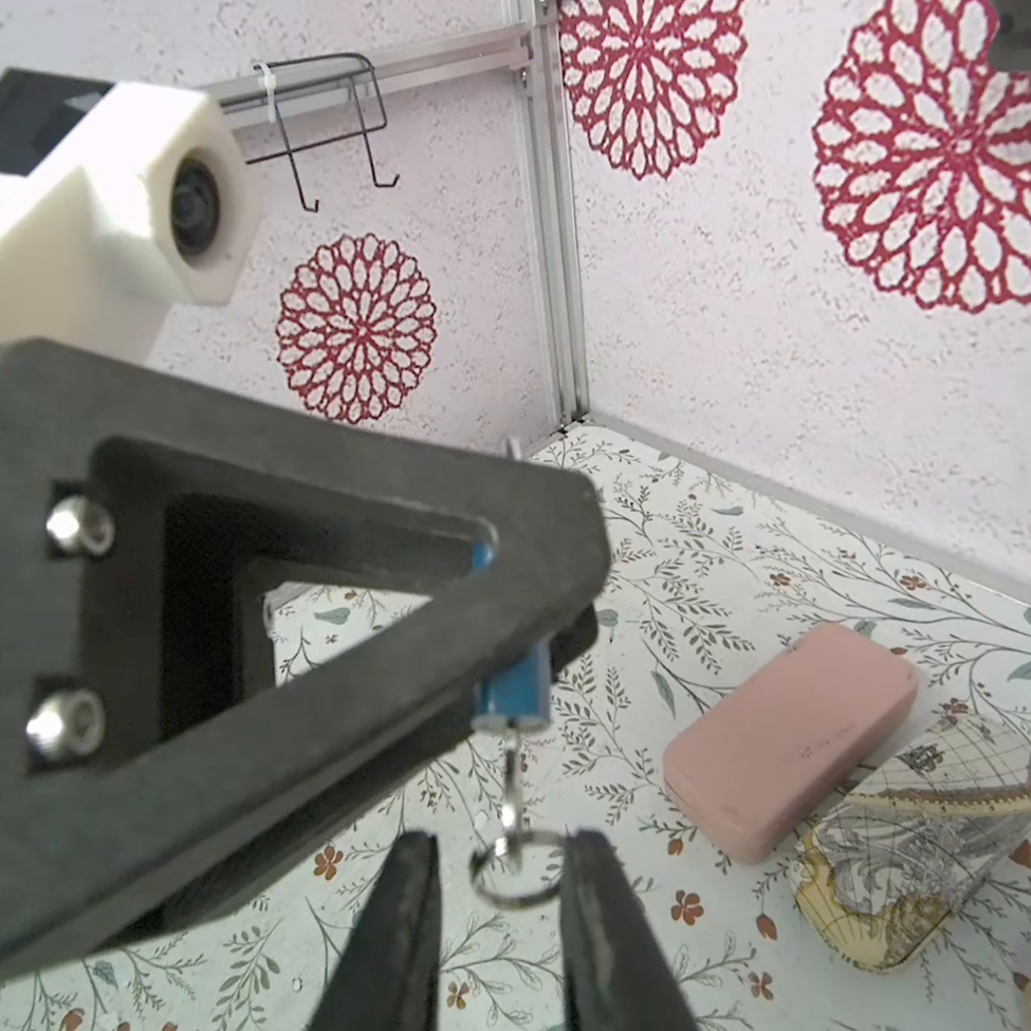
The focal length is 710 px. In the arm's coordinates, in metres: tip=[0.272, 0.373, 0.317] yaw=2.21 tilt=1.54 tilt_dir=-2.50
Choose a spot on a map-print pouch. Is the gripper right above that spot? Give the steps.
Map-print pouch: at (922, 838)
Going straight down, the gripper lands at: (495, 871)
Offset right in the picture ≈ 0.166 m
Offset up in the picture ≈ 0.163 m
Picture right, in the arm's axes = (cos(yaw), sin(yaw)) = (cos(2.21), sin(2.21)) = (-0.597, 0.803)
Picture up, in the arm's axes = (-sin(yaw), cos(yaw)) = (-0.803, -0.597)
Move = offset right × picture right + offset up × picture up = 0.166 × (-0.597, 0.803) + 0.163 × (-0.803, -0.597) = (-0.230, 0.036) m
Target = tip + move = (0.272, 0.373) + (-0.230, 0.036) = (0.042, 0.409) m
Distance to move = √((-0.230)² + 0.036²) = 0.233 m
Lined up (within 0.02 m)? 0.233 ≥ 0.02, so no
